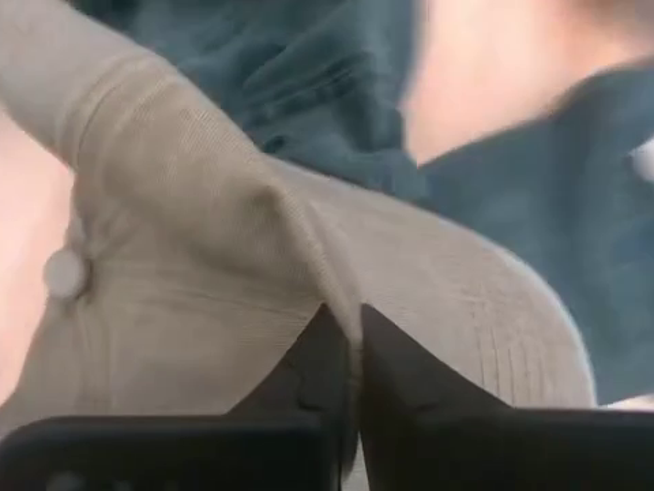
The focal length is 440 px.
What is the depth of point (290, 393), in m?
0.063
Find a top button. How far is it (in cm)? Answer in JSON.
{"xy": [67, 266], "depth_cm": 17.3}
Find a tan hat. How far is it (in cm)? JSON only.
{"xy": [221, 240], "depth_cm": 14.1}
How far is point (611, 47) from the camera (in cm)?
29.2
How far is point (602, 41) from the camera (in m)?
0.291
